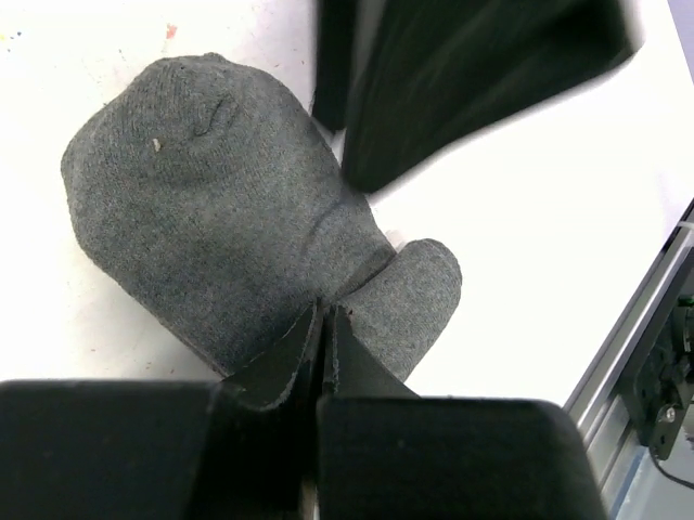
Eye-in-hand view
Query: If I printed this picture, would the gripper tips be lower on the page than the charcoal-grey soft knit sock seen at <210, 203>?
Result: yes
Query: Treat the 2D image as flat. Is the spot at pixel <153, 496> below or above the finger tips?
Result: below
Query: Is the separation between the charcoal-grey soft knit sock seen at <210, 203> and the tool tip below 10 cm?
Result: yes
